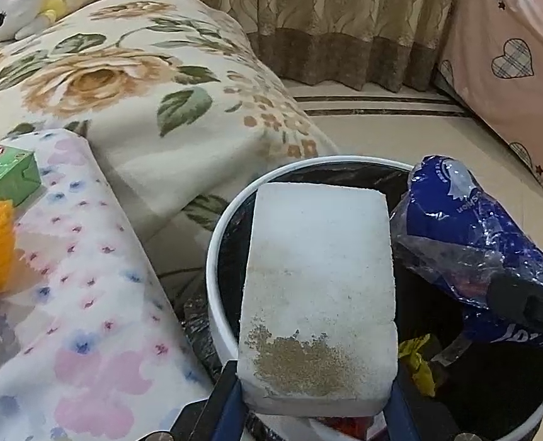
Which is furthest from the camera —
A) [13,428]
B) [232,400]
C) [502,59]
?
[502,59]

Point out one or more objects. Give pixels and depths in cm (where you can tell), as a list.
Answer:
- white rectangular foam block [322, 291]: 11.3 cm
- white plush rabbit [10, 4]
- black liner [221, 260]: 18.5 cm
- floral pastel blanket [66, 361]: 16.6 cm
- small green carton [3, 168]: 24.3 cm

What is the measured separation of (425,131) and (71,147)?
4.752 feet

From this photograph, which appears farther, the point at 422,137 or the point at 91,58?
the point at 422,137

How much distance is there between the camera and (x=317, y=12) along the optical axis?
1424mm

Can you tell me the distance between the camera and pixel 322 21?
146.2 cm

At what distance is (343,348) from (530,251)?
10.4cm

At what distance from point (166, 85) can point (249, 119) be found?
9.9 centimetres

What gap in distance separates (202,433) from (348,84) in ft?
5.86

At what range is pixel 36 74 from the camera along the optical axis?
15.37 inches

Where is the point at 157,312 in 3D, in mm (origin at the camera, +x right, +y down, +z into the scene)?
(-64, 49, 204)

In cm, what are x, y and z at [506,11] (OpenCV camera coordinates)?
(93.1, -91.7, 123.6)

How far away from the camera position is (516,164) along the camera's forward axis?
1.39m

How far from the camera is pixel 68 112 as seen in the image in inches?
14.25

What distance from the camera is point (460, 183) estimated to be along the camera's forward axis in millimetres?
165

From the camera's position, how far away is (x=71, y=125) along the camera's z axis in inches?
14.15

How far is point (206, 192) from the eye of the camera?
0.42 metres

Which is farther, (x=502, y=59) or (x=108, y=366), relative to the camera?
(x=502, y=59)
